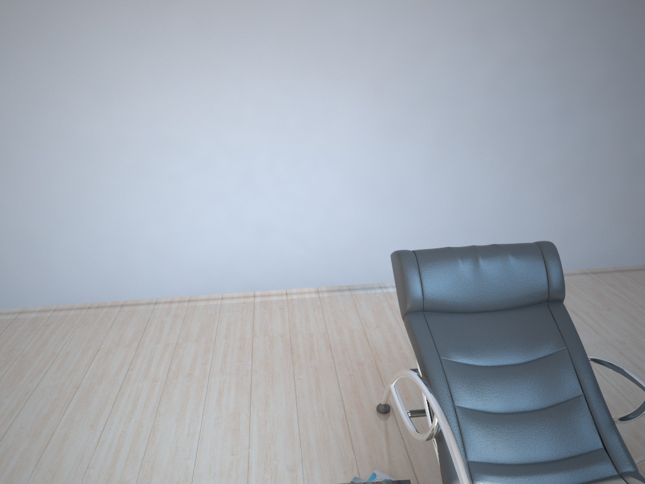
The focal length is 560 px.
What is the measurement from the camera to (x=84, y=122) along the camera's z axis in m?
3.79

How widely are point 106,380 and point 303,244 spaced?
1673 millimetres

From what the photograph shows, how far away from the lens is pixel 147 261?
4162 mm

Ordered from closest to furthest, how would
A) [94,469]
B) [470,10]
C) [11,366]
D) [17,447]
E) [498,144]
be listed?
[94,469], [17,447], [11,366], [470,10], [498,144]

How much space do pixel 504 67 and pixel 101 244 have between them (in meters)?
3.16

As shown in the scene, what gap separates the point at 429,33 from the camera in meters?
3.82

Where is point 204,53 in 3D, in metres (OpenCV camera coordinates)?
(-0.79, -1.25, 3.72)

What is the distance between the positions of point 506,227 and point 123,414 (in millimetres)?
3032

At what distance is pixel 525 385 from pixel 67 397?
245 cm

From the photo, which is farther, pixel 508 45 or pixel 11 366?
pixel 508 45

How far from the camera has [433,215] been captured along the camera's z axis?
168 inches

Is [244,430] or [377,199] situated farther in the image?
[377,199]

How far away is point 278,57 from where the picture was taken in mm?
3775

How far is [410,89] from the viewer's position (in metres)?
3.93

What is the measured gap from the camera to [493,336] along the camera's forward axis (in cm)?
236

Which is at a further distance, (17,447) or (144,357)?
(144,357)

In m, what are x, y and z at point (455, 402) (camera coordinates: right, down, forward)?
(0.51, 0.61, 2.14)

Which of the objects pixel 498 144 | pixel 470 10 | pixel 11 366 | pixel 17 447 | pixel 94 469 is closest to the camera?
pixel 94 469

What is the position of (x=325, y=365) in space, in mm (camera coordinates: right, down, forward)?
(21, 748, 3377)

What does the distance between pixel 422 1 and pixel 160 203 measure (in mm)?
2295

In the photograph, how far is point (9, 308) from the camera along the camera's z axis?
417 cm

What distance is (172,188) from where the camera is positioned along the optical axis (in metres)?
4.00

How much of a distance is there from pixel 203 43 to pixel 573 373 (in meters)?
2.96
